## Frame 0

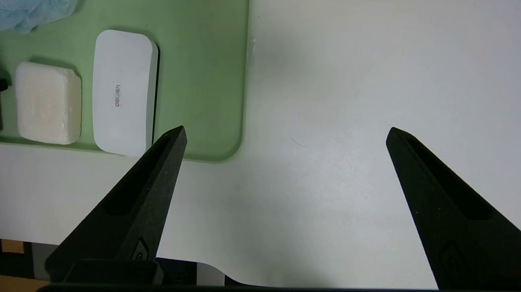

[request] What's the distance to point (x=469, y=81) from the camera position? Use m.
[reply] The depth is 0.279 meters.
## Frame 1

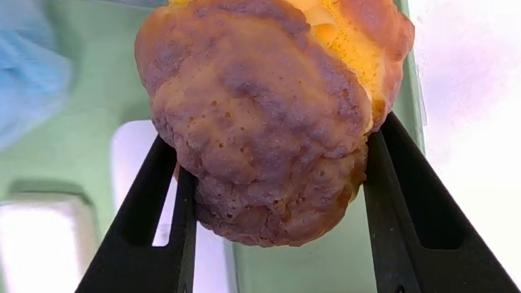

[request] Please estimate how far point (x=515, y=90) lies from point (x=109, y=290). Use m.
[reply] It comes to 0.205 meters.
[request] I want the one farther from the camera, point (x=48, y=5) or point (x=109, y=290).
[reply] The more distant is point (x=48, y=5).
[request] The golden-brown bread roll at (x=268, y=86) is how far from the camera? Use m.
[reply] I'd say 0.100 meters.
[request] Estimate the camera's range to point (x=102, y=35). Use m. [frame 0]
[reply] That's 0.269 meters.
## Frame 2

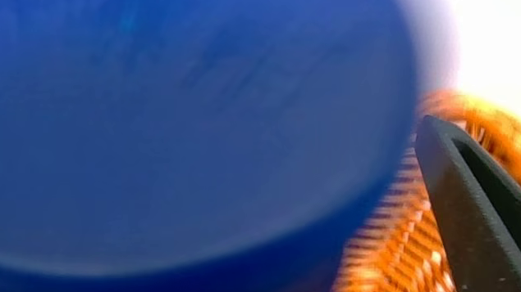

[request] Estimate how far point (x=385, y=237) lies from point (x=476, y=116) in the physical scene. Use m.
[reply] About 0.058 meters apart.
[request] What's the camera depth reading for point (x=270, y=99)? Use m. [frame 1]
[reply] About 0.101 meters.
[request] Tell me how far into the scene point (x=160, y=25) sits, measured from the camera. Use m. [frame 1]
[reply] I'd estimate 0.111 meters.
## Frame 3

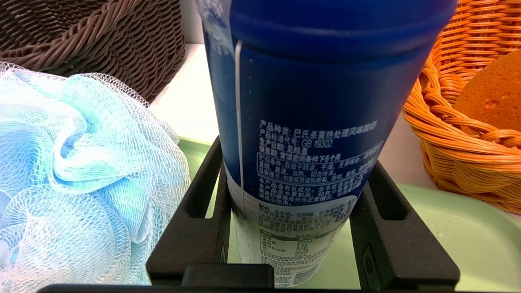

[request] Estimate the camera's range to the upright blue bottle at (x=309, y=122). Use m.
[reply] 0.056 meters from the camera.
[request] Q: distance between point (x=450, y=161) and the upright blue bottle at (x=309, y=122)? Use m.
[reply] roughly 0.123 meters
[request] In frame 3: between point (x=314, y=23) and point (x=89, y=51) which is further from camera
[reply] It would be point (x=89, y=51).
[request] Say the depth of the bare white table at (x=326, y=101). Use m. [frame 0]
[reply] Roughly 0.292 meters from the viewpoint.
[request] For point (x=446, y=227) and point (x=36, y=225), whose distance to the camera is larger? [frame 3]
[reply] I'd go with point (x=446, y=227).
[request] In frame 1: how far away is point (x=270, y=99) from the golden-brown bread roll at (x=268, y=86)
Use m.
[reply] Straight line: 0.003 meters.
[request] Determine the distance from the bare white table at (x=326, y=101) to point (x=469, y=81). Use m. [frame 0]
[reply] They're about 0.152 meters apart.
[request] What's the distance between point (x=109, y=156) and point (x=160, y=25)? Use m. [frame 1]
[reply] Just about 0.171 meters.
